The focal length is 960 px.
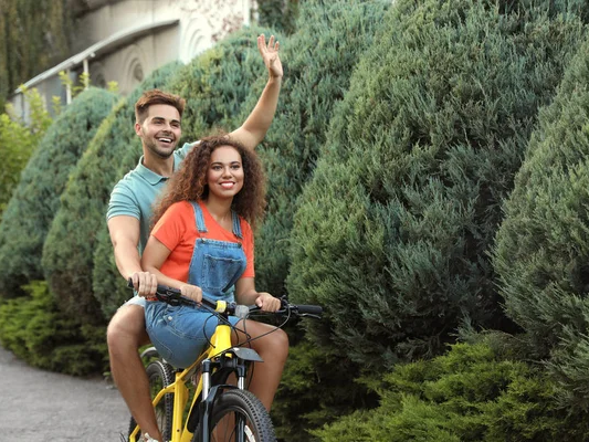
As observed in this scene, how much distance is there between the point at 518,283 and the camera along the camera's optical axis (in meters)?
3.90

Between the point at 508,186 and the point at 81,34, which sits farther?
the point at 81,34

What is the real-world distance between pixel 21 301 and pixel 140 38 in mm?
9806

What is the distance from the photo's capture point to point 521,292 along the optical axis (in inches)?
155

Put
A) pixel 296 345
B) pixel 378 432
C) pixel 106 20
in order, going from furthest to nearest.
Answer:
pixel 106 20, pixel 296 345, pixel 378 432

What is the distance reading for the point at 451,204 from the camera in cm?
467

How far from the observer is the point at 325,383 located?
18.1 ft

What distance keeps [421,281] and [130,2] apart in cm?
1600

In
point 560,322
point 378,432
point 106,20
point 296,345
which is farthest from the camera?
point 106,20

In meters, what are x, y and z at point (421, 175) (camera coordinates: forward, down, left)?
(4.81, -0.23, -0.63)

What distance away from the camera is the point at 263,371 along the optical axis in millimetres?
4104

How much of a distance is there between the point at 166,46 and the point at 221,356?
48.1 feet

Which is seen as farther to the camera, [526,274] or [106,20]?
[106,20]

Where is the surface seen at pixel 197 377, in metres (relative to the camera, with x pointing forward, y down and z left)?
(4.42, 0.72, 0.45)

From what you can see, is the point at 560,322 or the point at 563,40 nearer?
the point at 560,322

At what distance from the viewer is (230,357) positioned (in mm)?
3924

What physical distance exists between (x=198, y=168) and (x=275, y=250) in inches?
61.9

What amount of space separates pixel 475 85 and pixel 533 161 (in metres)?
0.85

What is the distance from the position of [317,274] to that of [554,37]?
1705 mm

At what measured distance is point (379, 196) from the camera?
4.92 m

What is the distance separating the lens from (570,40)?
16.0 feet

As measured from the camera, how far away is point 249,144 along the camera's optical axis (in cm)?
505

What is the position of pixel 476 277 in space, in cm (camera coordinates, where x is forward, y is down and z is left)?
(468, 28, -88)
